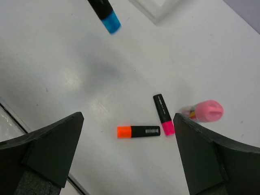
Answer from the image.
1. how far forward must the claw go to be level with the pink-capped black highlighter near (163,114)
14.0 centimeters
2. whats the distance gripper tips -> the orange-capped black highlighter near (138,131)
23.6 centimeters
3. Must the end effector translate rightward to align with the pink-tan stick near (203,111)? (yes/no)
yes
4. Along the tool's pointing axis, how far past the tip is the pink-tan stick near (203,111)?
9.0 centimeters
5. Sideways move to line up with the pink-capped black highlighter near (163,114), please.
7.9 centimeters right
